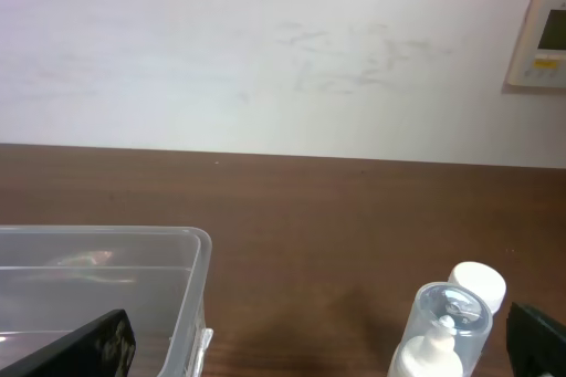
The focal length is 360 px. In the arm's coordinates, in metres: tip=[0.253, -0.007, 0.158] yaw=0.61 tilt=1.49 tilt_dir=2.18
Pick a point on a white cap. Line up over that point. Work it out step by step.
White cap: at (474, 275)
Going straight down, the gripper lands: below the picture
Offset right in the picture ~ 0.100 m
Offset up in the picture ~ 0.095 m
Picture right, in the arm's axes = (cos(yaw), sin(yaw)) = (cos(0.61), sin(0.61)) = (0.820, 0.573)
Picture up, in the arm's axes = (-sin(yaw), cos(yaw)) = (-0.573, 0.820)
Move = offset right * picture right + offset up * picture up = 0.100 * (0.820, 0.573) + 0.095 * (-0.573, 0.820) = (0.028, 0.135) m
Goal = tip + move = (0.253, -0.007) + (0.028, 0.135) = (0.281, 0.128) m
Distance to move = sqrt(0.028**2 + 0.135**2) = 0.138 m
Lined up before the move (within 0.02 m)? 0.138 >= 0.02, so no
